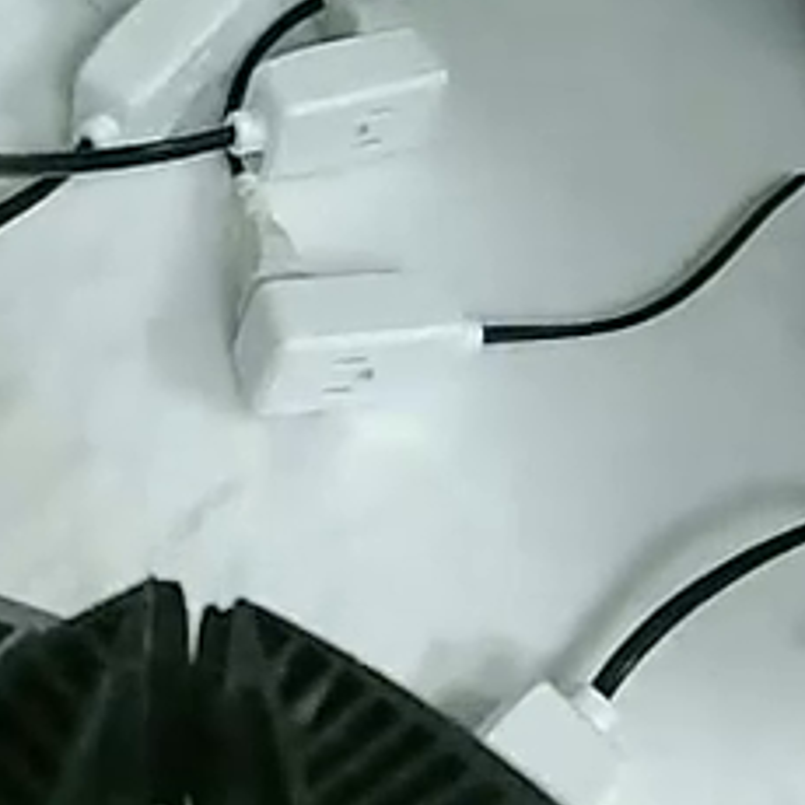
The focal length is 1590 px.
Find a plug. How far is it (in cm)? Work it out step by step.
Pixel: (351, 103)
Endpoints: (240, 128), (447, 77)
Size in pixels = sqrt((447 - 240)^2 + (128 - 77)^2) = 213 px
True size ≈ 5.5 cm
Depth = focal length * true size / size in pixels = 1590 * 5.5 / 213 = 41.1 cm
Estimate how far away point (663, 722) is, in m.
0.36
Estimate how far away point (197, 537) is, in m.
0.36
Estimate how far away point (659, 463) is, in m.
0.39
